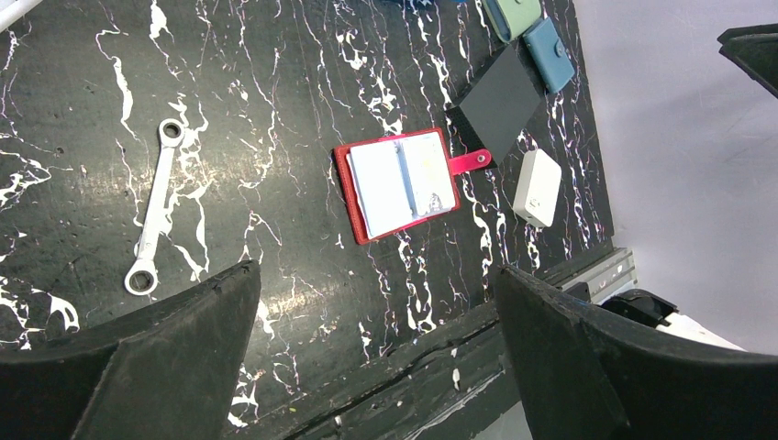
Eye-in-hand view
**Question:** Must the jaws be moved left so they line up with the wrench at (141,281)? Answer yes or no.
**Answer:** Yes

